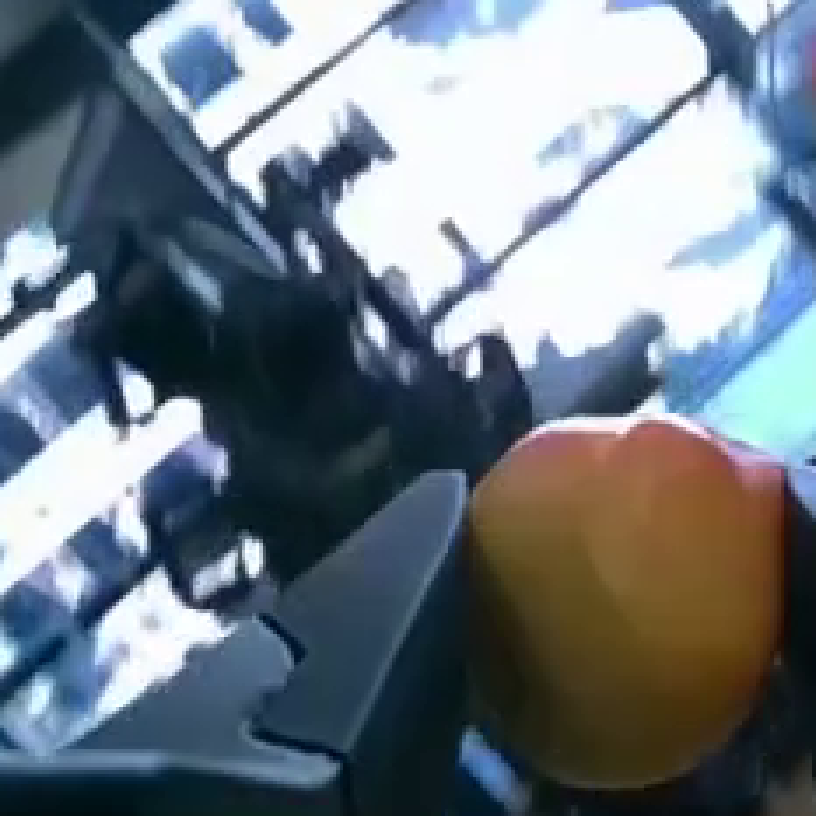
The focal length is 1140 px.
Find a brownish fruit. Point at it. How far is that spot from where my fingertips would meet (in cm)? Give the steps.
Where the fingertips would meet: at (636, 507), depth ≈ 10.9 cm
Brownish fruit: at (625, 506), depth ≈ 9.1 cm
Ahead = object depth − fingertip depth = 9.1 − 10.9 = -1.8 cm
Right of the fingertips ≈ -0.3 cm
Down from the fingertips ≈ -0.3 cm
Distance = √(ahead² + right² + down²) = √((-1.8)² + (-0.3)² + (-0.3)²) = 1.8 cm
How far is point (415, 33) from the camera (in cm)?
366.0
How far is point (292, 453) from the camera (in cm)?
48.3
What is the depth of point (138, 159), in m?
1.053
